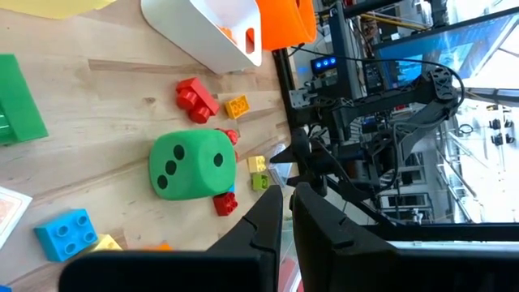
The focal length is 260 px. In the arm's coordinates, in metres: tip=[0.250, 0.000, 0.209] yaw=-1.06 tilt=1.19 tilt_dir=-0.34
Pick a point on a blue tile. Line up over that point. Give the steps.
Blue tile: at (66, 234)
Where the gripper would land: (30, 211)
Error right in the image ≈ 0.020 m
Error up in the image ≈ -0.018 m
Image right, in the arm's axes = (cos(yaw), sin(yaw)) = (cos(-1.06), sin(-1.06)) = (0.489, -0.872)
Image up, in the arm's axes = (-sin(yaw), cos(yaw)) = (0.872, 0.489)
Move = error right × image right + error up × image up = 0.020 × (0.489, -0.872) + (-0.018) × (0.872, 0.489) = (-0.006, -0.026) m
Target = tip + move = (0.250, 0.000) + (-0.006, -0.026) = (0.244, -0.026) m
Length of the move = √((-0.006)² + (-0.026)²) = 0.027 m
Lined up already (within 0.02 m)? 0.027 ≥ 0.02, so no
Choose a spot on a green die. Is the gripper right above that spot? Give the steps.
Green die: at (191, 155)
Where the gripper would land: (30, 211)
Error right in the image ≈ 0.104 m
Error up in the image ≈ 0.064 m
Image right, in the arm's axes = (cos(yaw), sin(yaw)) = (cos(-1.06), sin(-1.06)) = (0.489, -0.872)
Image up, in the arm's axes = (-sin(yaw), cos(yaw)) = (0.872, 0.489)
Move = error right × image right + error up × image up = 0.104 × (0.489, -0.872) + 0.064 × (0.872, 0.489) = (0.107, -0.059) m
Target = tip + move = (0.250, 0.000) + (0.107, -0.059) = (0.357, -0.059) m
Length of the move = √(0.107² + (-0.059)²) = 0.122 m
Lined up (within 0.02 m)? 0.122 ≥ 0.02, so no
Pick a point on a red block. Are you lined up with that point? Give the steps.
Red block: at (195, 100)
Where the gripper would land: (30, 211)
Error right in the image ≈ 0.151 m
Error up in the image ≈ 0.164 m
Image right, in the arm's axes = (cos(yaw), sin(yaw)) = (cos(-1.06), sin(-1.06)) = (0.489, -0.872)
Image up, in the arm's axes = (-sin(yaw), cos(yaw)) = (0.872, 0.489)
Move = error right × image right + error up × image up = 0.151 × (0.489, -0.872) + 0.164 × (0.872, 0.489) = (0.217, -0.051) m
Target = tip + move = (0.250, 0.000) + (0.217, -0.051) = (0.467, -0.051) m
Length of the move = √(0.217² + (-0.051)²) = 0.223 m
Lined up (within 0.02 m)? 0.223 ≥ 0.02, so no
